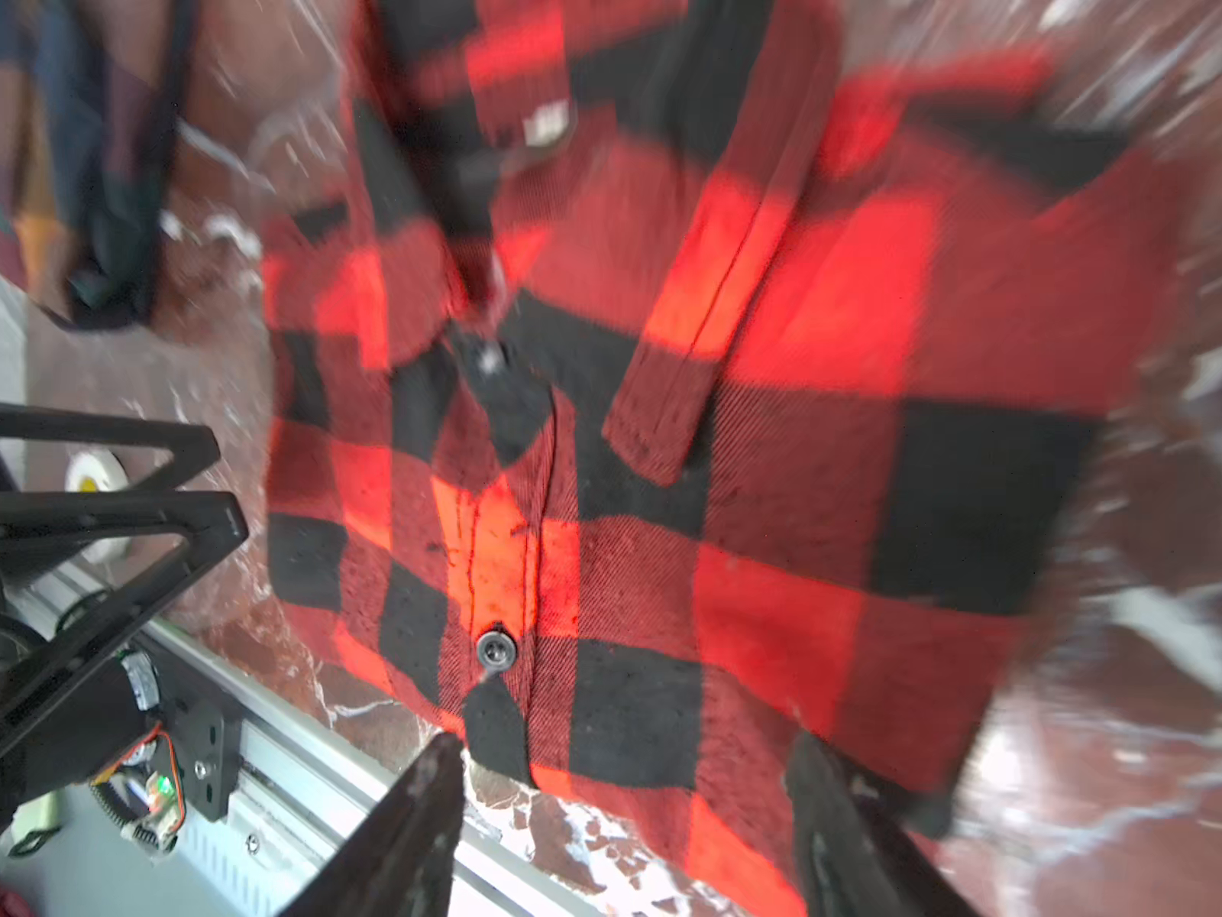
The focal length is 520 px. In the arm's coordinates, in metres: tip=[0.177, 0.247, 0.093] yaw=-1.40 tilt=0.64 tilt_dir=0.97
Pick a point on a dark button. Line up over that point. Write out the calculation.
Dark button: at (494, 647)
Where the gripper would land: (699, 660)
Gap right in the picture ≈ -0.061 m
Gap up in the picture ≈ -0.004 m
Picture right, in the arm's axes = (cos(yaw), sin(yaw)) = (cos(-1.40), sin(-1.40)) = (0.170, -0.985)
Picture up, in the arm's axes = (-sin(yaw), cos(yaw)) = (0.985, 0.170)
Move = gap right × picture right + gap up × picture up = -0.061 × (0.170, -0.985) + (-0.004) × (0.985, 0.170) = (-0.014, 0.059) m
Goal = tip + move = (0.177, 0.247) + (-0.014, 0.059) = (0.163, 0.306) m
Distance to move = √((-0.014)² + 0.059²) = 0.061 m
Already lined up (within 0.02 m)? 0.061 ≥ 0.02, so no
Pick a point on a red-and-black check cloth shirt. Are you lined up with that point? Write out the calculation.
Red-and-black check cloth shirt: at (712, 329)
Where the gripper would land: (699, 660)
Gap right in the picture ≈ 0.008 m
Gap up in the picture ≈ 0.078 m
Picture right, in the arm's axes = (cos(yaw), sin(yaw)) = (cos(-1.40), sin(-1.40)) = (0.170, -0.985)
Picture up, in the arm's axes = (-sin(yaw), cos(yaw)) = (0.985, 0.170)
Move = gap right × picture right + gap up × picture up = 0.008 × (0.170, -0.985) + 0.078 × (0.985, 0.170) = (0.078, 0.005) m
Goal = tip + move = (0.177, 0.247) + (0.078, 0.005) = (0.255, 0.252) m
Distance to move = √(0.078² + 0.005²) = 0.078 m
Lined up (within 0.02 m)? 0.078 ≥ 0.02, so no
